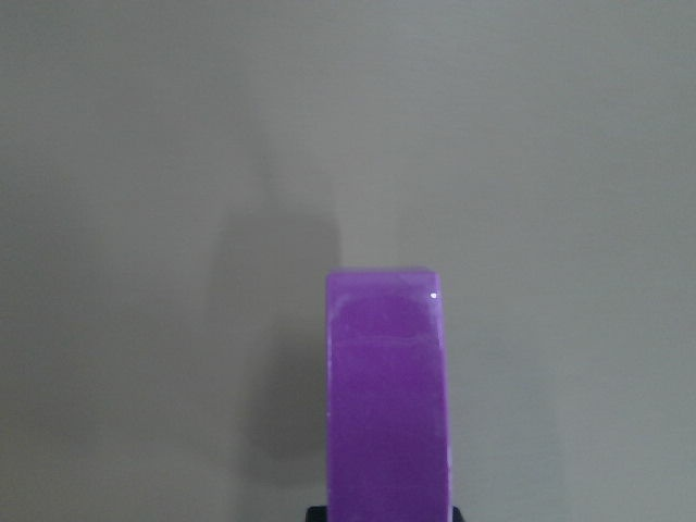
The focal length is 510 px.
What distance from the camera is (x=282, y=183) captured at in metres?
0.196

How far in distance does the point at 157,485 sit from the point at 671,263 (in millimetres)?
235

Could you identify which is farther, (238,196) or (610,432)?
(610,432)

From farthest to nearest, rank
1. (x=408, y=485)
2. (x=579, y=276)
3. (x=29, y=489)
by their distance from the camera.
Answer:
(x=579, y=276) → (x=29, y=489) → (x=408, y=485)

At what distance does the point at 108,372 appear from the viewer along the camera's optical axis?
0.616 feet

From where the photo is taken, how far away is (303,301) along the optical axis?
19.9cm

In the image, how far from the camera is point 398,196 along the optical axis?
20.4 cm

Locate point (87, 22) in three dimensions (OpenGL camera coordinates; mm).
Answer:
(-93, 86, -180)

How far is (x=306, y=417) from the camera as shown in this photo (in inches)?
7.95

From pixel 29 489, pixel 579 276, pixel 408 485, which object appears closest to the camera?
pixel 408 485

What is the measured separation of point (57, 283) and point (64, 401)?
1.70 inches

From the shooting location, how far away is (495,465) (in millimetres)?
213

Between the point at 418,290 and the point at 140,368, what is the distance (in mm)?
115

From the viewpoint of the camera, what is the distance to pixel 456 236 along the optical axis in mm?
207

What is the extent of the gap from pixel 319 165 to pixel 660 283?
160mm

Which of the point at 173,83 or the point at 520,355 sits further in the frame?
the point at 520,355

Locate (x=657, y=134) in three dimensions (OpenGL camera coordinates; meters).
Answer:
(0.136, 0.057, -0.222)

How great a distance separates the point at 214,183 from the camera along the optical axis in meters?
0.191

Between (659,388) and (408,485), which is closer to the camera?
(408,485)

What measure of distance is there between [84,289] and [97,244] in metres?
0.017

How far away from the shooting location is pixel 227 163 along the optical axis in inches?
7.54

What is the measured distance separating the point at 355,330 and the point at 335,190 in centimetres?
8.2

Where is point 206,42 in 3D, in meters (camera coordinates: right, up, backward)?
(-0.053, 0.082, -0.188)
